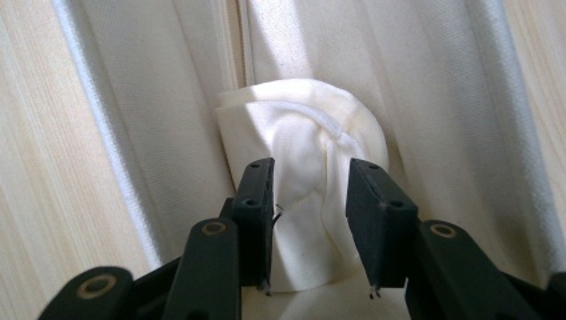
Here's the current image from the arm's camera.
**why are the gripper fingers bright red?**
they aren't red, the gripper fingers are black.

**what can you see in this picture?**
a folded cream cloth item, a pale fabric container or sheet, a light wood-grain surface and two black gripper fingers.

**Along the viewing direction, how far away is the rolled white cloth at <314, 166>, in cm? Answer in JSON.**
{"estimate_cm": 10.1}

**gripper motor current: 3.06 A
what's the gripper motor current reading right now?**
the gripper motor current is 3.06 A.

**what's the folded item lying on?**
it's lying on the pale fabric, between the raised sides.

